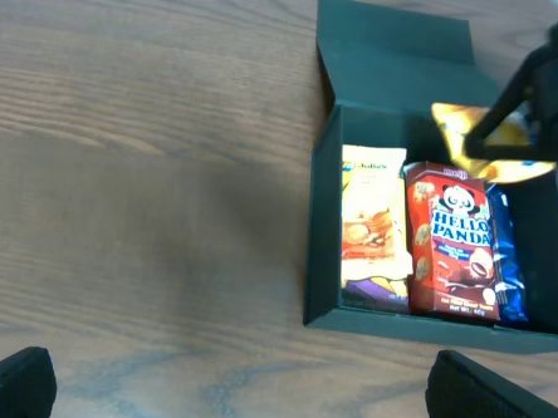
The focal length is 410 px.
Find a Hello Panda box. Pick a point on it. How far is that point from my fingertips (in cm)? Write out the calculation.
Where the fingertips would meet: pixel (234, 371), depth ≈ 9.5 cm
Hello Panda box: pixel (454, 278), depth ≈ 33.1 cm
Ahead = object depth - fingertip depth = 33.1 - 9.5 = 23.6 cm
Right of the fingertips ≈ 17.7 cm
Down from the fingertips ≈ 0.8 cm
Total distance = sqrt(ahead^2 + right^2 + down^2) = sqrt(23.6^2 + 17.7^2 + 0.8^2) = 29.5 cm
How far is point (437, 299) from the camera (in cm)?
32.4
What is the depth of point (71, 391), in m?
0.316
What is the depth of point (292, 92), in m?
0.452
